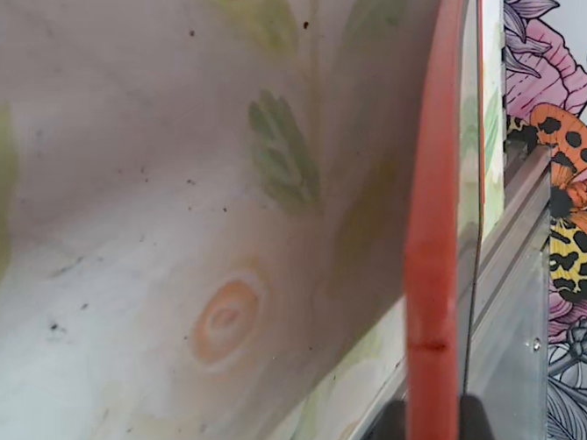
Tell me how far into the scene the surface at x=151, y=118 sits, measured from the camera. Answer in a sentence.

Judging by eye, the surface at x=151, y=118 is 14.3 centimetres from the camera.

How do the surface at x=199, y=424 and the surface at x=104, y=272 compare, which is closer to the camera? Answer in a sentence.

In the depth comparison of the surface at x=199, y=424 and the surface at x=104, y=272, the closer one is the surface at x=104, y=272.

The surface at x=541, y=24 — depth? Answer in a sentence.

In camera coordinates, the surface at x=541, y=24 has a depth of 35.7 centimetres.

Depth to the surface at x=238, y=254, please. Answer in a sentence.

Seen from the camera, the surface at x=238, y=254 lies at a depth of 17.4 centimetres.

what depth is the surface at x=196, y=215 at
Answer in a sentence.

The image puts the surface at x=196, y=215 at a depth of 16.0 centimetres.

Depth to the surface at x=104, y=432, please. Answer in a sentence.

The surface at x=104, y=432 has a depth from the camera of 15.7 centimetres.

